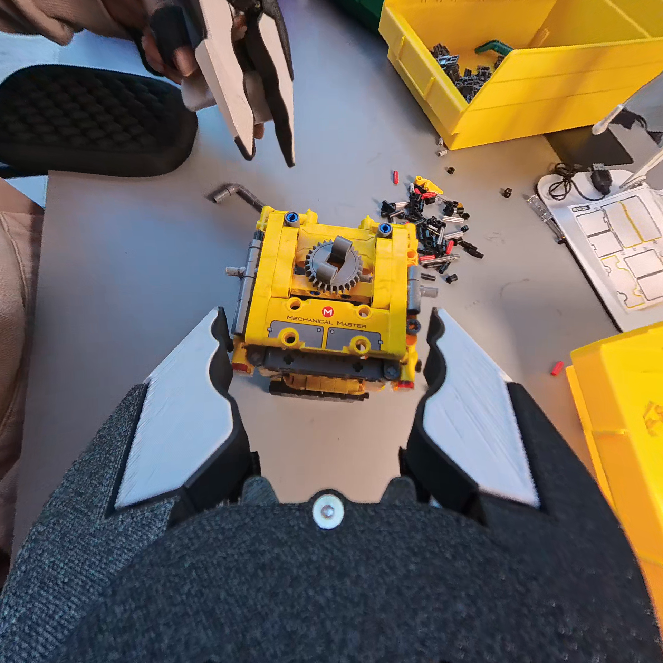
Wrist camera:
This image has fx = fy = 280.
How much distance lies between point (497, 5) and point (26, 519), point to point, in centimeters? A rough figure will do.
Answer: approximately 74 centimeters
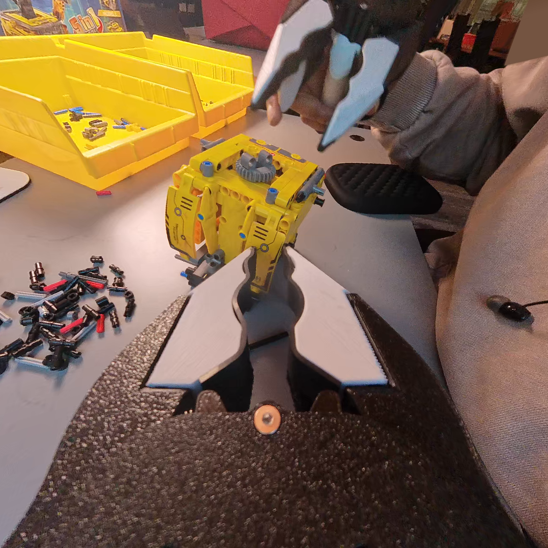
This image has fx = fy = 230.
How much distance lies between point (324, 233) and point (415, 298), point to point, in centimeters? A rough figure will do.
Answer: approximately 13 centimeters
